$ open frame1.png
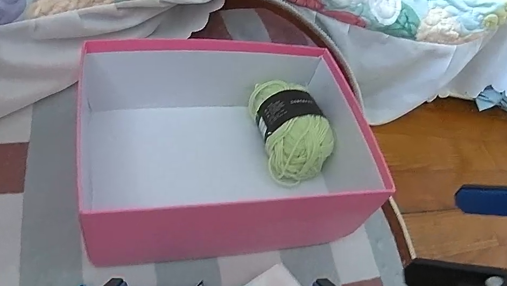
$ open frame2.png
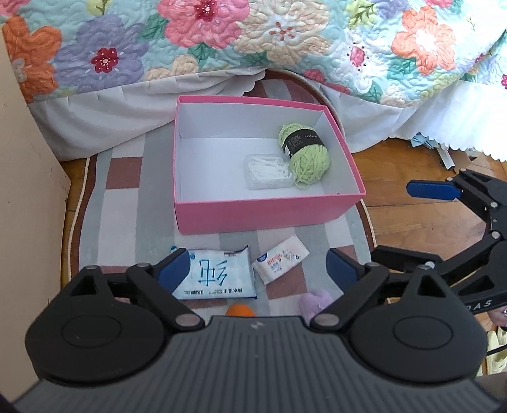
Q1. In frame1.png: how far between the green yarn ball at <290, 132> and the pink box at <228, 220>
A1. 15cm

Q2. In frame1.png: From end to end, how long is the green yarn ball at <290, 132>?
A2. 12cm

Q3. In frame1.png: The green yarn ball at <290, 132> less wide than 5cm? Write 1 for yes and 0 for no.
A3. 0

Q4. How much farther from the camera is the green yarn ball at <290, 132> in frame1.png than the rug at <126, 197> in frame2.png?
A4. 7cm

